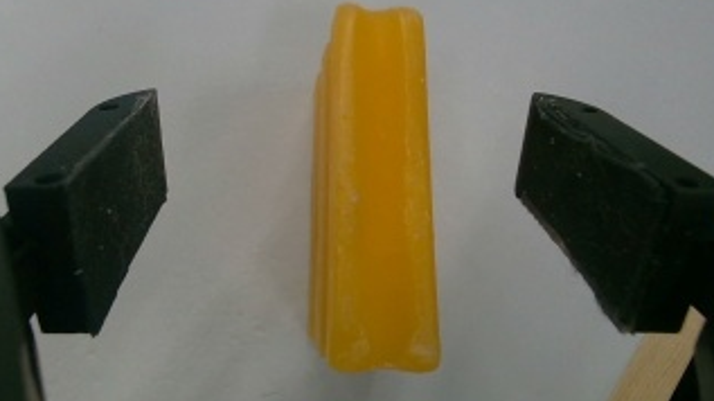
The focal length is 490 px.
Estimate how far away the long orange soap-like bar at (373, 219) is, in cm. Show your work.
True size ~ 10.5 cm
Edge pixels: (373, 12), (373, 368)
Size in pixels = 368 - 12 = 356 px
Distance = focal length * true size / size in pixels = 490 * 10.5 / 356 = 14.5 cm
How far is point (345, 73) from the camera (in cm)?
14.9
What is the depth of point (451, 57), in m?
0.228
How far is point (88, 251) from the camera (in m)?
0.075
